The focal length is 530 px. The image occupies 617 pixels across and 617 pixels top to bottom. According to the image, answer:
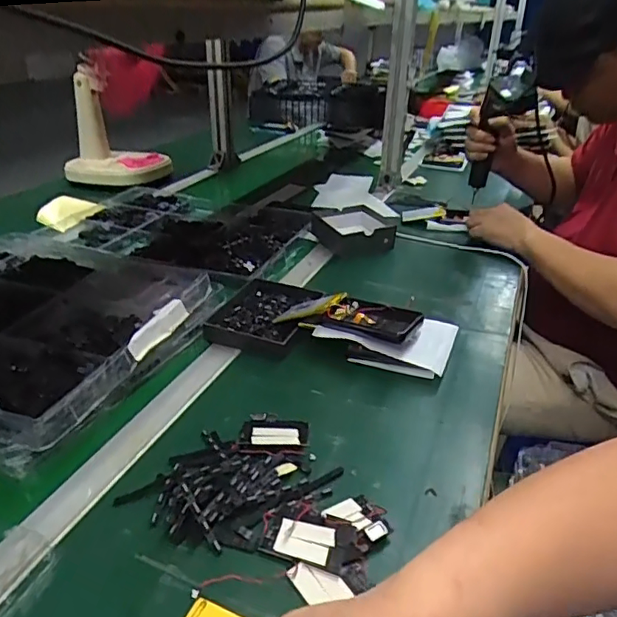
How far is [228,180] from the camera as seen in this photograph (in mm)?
1445

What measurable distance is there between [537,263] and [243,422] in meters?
0.600

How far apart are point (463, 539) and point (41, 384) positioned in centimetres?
39.3

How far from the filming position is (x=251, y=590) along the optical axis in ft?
1.221

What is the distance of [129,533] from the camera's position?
417mm

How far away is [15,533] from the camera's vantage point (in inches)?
16.02

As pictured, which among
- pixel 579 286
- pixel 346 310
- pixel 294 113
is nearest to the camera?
pixel 346 310

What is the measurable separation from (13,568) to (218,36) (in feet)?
3.421

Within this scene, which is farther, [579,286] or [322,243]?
[322,243]

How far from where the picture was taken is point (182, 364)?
0.649 metres

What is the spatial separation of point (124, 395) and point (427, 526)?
0.338 metres

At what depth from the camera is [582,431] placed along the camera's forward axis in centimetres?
91.0

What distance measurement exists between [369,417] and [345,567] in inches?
6.87

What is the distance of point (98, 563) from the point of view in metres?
0.394

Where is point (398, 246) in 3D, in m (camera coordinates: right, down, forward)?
(0.163, -0.114, 0.971)

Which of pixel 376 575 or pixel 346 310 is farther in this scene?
pixel 346 310

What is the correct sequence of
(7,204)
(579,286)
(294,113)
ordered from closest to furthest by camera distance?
(579,286) < (7,204) < (294,113)

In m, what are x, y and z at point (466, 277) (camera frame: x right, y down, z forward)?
(0.250, -0.048, 0.843)

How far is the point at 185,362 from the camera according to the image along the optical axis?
654 millimetres

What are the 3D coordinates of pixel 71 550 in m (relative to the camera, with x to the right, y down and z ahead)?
(-0.179, 0.182, 0.401)

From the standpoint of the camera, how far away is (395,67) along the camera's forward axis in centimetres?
97.2

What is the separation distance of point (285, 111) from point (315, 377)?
174.3cm

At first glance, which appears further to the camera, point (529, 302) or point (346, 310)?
point (529, 302)
